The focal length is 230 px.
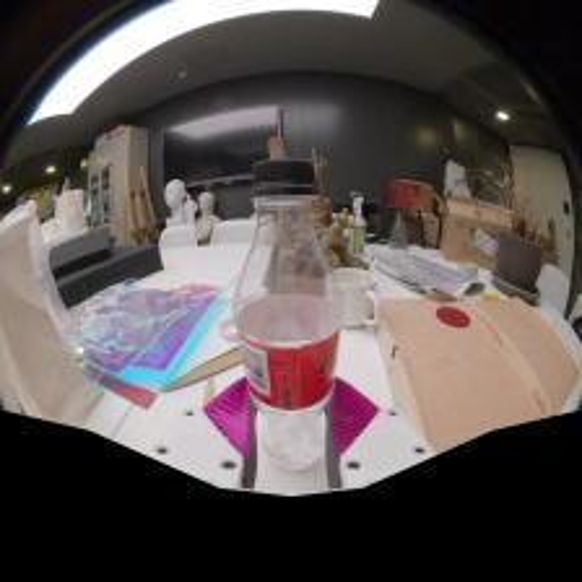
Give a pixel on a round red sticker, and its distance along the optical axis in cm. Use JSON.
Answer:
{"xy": [453, 318], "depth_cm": 39.6}

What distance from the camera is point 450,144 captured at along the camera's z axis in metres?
1.854

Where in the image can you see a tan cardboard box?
(481, 365)

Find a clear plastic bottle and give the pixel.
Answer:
(287, 326)

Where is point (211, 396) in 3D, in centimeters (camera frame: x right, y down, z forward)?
(-10.5, 13.8, 25.8)

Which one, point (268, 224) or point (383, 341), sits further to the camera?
point (383, 341)

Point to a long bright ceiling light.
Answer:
[188,16]

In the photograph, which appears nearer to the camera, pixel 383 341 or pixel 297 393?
pixel 297 393

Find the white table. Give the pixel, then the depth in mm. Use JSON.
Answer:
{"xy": [136, 422], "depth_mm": 194}

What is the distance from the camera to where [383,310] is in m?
0.452

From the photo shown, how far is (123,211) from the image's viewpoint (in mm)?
1930

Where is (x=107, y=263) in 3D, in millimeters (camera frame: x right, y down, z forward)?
(-620, -87, 566)

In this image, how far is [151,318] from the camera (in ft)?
1.212

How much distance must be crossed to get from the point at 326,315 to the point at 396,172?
2673 mm

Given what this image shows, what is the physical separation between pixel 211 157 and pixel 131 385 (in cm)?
251.9

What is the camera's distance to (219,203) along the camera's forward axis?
7.819 ft

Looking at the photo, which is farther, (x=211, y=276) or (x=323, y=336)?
(x=211, y=276)

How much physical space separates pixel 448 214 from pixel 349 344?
81.0 centimetres

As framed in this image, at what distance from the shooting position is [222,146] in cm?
203.5

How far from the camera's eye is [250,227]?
5.798 feet

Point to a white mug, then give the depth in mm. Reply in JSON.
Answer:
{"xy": [352, 297], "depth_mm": 362}

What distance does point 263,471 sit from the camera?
0.535 feet

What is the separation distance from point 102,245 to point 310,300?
2.942ft
